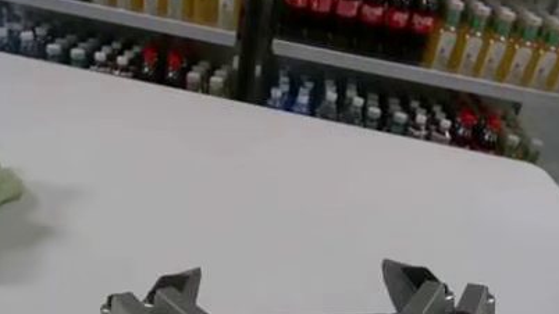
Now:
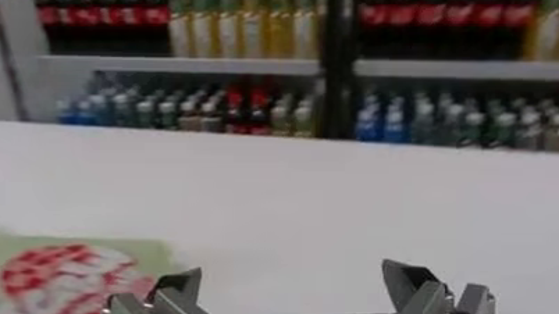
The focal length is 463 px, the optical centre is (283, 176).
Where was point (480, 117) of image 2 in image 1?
[379, 112]
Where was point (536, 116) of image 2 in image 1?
[426, 118]
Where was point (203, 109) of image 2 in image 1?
[117, 61]
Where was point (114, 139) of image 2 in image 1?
[14, 67]
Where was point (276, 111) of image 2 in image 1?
[191, 76]
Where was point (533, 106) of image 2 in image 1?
[425, 109]
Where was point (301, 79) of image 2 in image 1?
[219, 49]
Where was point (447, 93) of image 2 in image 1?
[353, 85]
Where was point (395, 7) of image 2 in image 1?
out of view
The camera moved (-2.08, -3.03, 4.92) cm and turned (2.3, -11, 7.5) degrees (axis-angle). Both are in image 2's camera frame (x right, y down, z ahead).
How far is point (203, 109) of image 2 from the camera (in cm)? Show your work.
In image 1: (117, 61)
Lens distortion: small
Without the rotation = (117, 61) rotated by (-2.3, 11, -7.5) degrees = (201, 101)
Shift in y = 101 - 109 = -8 px, too small to triangulate
Depth ≈ 143.2 cm
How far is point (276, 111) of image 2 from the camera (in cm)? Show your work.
In image 1: (191, 76)
Lens distortion: small
Without the rotation = (191, 76) rotated by (-2.3, 11, -7.5) degrees = (271, 104)
Shift in y = 104 - 111 = -7 px, too small to triangulate
Depth ≈ 138.1 cm
